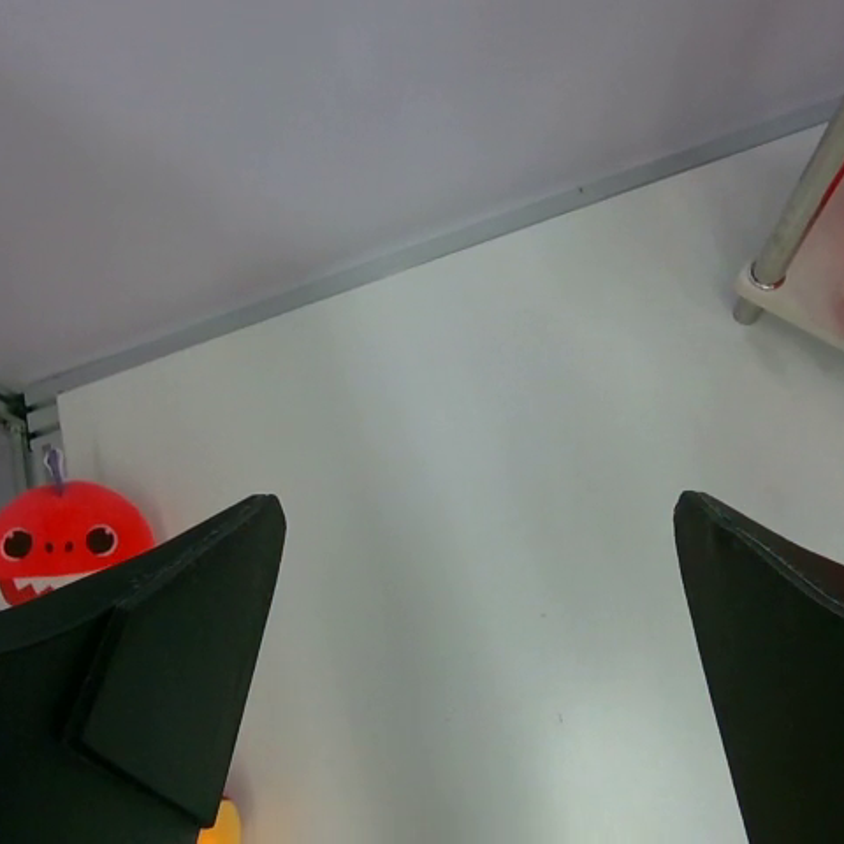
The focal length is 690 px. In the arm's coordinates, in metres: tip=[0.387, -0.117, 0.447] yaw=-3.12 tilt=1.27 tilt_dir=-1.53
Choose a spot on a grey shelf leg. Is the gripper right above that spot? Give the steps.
Grey shelf leg: pixel (830, 159)
Where the gripper would land: (529, 659)
Gap right in the picture ≈ 0.204 m
Gap up in the picture ≈ 0.281 m
Picture right, in the arm's axes = (cos(yaw), sin(yaw)) = (cos(-3.12), sin(-3.12)) = (-1.000, -0.022)
Picture up, in the arm's axes = (-sin(yaw), cos(yaw)) = (0.022, -1.000)
Move = gap right * picture right + gap up * picture up = 0.204 * (-1.000, -0.022) + 0.281 * (0.022, -1.000) = (-0.198, -0.285) m
Goal = tip + move = (0.387, -0.117) + (-0.198, -0.285) = (0.189, -0.402) m
Length of the move = sqrt((-0.198)^2 + (-0.285)^2) = 0.347 m
Lined up (within 0.02 m)? 0.347 >= 0.02, so no
